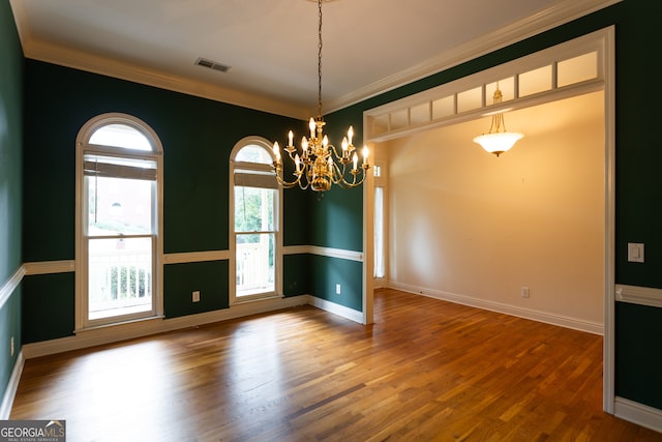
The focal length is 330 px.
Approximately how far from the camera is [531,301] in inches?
181

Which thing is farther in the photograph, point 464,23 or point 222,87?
point 222,87

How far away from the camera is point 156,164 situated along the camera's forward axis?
398 centimetres

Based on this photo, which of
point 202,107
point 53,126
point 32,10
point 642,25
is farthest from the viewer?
point 202,107

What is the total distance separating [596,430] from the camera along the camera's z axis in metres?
2.22

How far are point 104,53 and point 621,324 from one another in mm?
5172

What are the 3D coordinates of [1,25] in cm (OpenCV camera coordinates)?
(-215, -128, 215)

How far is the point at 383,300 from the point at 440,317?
114cm

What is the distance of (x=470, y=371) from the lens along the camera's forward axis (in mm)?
3041

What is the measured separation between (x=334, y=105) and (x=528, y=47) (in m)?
2.57

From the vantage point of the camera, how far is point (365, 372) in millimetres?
3014

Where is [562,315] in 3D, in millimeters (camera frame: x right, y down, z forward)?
(3017, 1228, 4301)

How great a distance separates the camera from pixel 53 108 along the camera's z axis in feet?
11.0

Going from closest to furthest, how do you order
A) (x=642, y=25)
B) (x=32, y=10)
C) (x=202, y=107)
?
(x=642, y=25)
(x=32, y=10)
(x=202, y=107)

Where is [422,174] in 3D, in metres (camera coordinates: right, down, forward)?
(1.68, -0.85, 6.04)

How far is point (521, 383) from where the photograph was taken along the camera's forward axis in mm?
2824

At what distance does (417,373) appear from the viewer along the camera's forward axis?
3.00 m

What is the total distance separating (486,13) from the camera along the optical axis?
8.79 ft

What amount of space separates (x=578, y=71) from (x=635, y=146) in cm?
177

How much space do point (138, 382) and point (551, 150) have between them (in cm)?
538

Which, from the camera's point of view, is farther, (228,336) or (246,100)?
(246,100)

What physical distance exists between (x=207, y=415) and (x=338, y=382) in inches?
41.7

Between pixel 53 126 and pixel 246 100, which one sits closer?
pixel 53 126
